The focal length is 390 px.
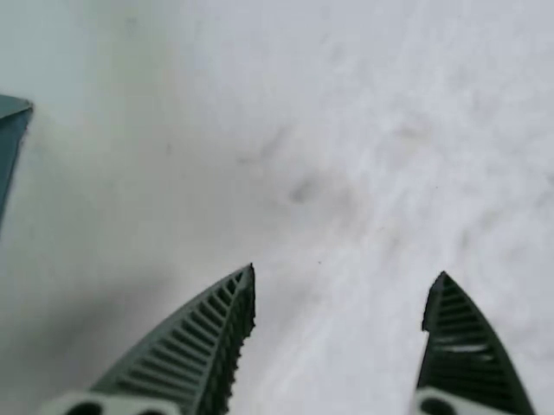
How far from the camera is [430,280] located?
5.71 inches

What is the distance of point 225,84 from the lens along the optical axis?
15.1cm

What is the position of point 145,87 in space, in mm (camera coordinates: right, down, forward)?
(-47, -44, 152)

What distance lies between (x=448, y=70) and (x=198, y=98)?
9.5cm

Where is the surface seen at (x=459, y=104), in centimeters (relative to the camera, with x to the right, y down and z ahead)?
(7.1, -3.7, 14.8)

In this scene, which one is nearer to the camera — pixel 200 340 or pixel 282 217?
pixel 200 340

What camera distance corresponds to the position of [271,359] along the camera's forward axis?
146 mm

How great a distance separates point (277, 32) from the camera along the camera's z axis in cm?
15.2

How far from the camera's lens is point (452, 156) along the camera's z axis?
147 mm

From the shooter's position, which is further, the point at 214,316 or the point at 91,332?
the point at 91,332

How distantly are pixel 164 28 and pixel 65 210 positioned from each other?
0.080 metres

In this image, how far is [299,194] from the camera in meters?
0.148

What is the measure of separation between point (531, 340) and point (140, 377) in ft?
0.454

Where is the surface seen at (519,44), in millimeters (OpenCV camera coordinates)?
(95, -60, 149)

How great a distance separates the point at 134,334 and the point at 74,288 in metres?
0.029

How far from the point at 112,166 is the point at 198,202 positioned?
36 millimetres

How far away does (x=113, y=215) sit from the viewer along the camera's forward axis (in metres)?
0.150

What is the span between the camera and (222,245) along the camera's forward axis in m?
0.148

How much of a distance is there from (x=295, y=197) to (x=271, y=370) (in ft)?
0.211

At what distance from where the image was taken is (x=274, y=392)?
0.145 m
